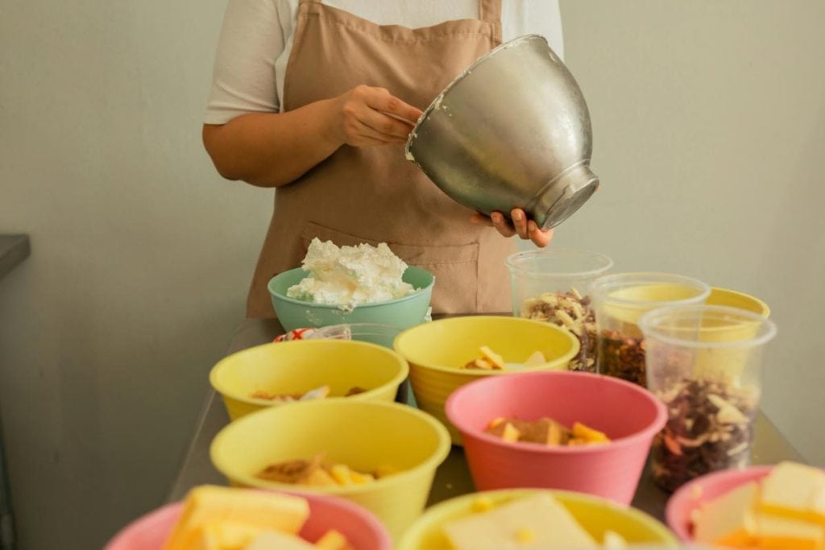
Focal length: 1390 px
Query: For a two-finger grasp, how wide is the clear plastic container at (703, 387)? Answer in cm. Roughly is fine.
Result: The clear plastic container at (703, 387): about 9 cm.
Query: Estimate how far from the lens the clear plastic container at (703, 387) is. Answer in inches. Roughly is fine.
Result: It's about 42 in away.
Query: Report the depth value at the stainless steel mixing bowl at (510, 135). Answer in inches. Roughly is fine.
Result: About 51 in from the camera.
